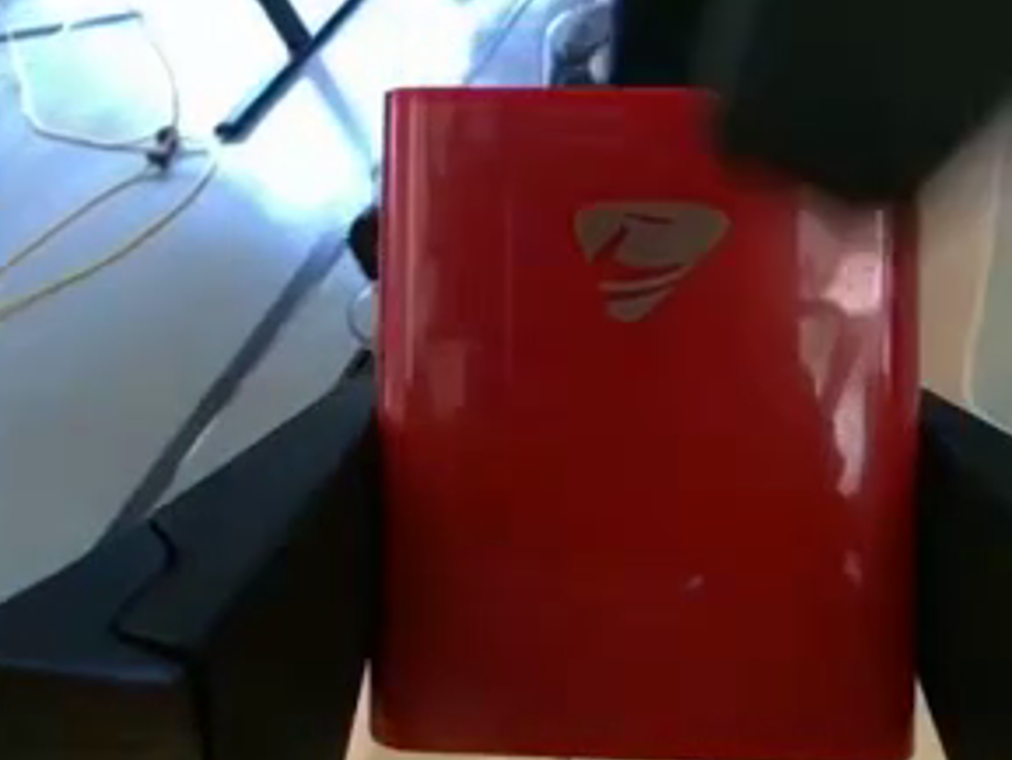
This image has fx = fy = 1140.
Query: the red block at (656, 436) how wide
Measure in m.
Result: roughly 0.044 meters
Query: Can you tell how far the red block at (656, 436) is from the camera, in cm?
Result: roughly 9.2 centimeters
